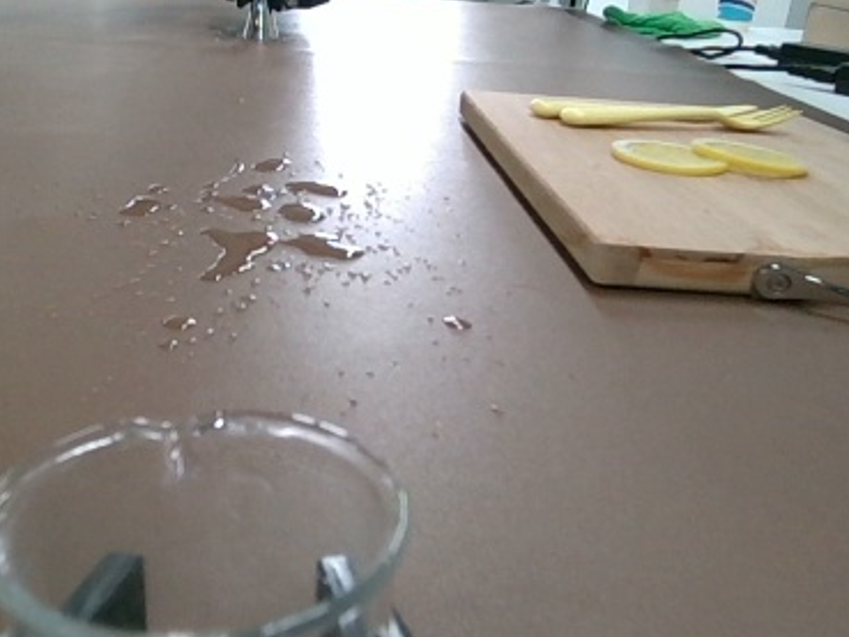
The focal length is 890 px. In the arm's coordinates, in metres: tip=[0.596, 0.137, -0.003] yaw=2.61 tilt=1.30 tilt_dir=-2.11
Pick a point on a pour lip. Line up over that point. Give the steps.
Pour lip: at (173, 451)
Where the gripper would land: (239, 599)
Error right in the picture ≈ -0.011 m
Error up in the picture ≈ -0.001 m
Picture right, in the arm's axes = (cos(yaw), sin(yaw)) = (cos(2.61), sin(2.61)) = (-0.862, 0.507)
Picture up, in the arm's axes = (-sin(yaw), cos(yaw)) = (-0.507, -0.862)
Move = error right * picture right + error up * picture up = -0.011 * (-0.862, 0.507) + (-0.001) * (-0.507, -0.862) = (0.010, -0.005) m
Goal = tip + move = (0.596, 0.137) + (0.010, -0.005) = (0.606, 0.132) m
Length of the move = sqrt(0.010^2 + (-0.005)^2) = 0.011 m
Lined up before moving (within 0.02 m)? 0.011 < 0.02, so yes
